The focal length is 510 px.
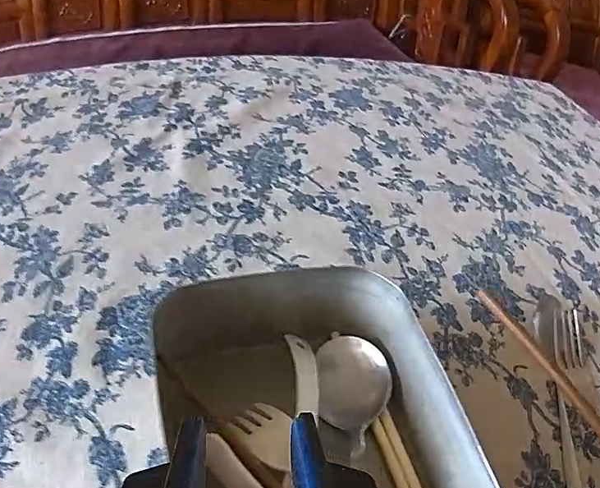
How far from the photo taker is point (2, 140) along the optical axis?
0.435m

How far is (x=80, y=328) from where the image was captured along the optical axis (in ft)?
0.886

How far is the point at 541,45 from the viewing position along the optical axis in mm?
887

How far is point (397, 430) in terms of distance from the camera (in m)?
0.242

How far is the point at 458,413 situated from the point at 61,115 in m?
0.474

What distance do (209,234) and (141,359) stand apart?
0.377ft

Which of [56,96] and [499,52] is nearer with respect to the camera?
[56,96]

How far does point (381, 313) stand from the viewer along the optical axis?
257 millimetres

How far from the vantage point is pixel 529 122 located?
604 mm

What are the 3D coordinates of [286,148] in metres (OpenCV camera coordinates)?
(-0.011, -0.087, 0.455)

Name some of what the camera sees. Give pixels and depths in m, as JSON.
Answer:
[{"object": "pale fork", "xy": [262, 423], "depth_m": 0.217}, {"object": "brown chopstick", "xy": [561, 376], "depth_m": 0.275}, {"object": "metal spoon", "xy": [353, 376], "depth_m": 0.242}, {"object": "grey metal tray", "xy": [446, 393], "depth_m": 0.206}, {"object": "blue floral tablecloth", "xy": [87, 204], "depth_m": 0.361}]

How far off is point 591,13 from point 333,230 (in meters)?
1.585

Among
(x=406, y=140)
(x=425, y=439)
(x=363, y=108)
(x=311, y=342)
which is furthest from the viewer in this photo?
(x=363, y=108)

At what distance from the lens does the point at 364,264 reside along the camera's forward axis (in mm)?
341

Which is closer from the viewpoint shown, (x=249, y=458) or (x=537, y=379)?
(x=249, y=458)

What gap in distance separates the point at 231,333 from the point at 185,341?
26 millimetres

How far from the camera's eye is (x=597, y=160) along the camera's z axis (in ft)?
1.833

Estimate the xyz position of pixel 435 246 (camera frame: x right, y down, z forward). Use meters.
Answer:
(0.101, 0.000, 0.369)
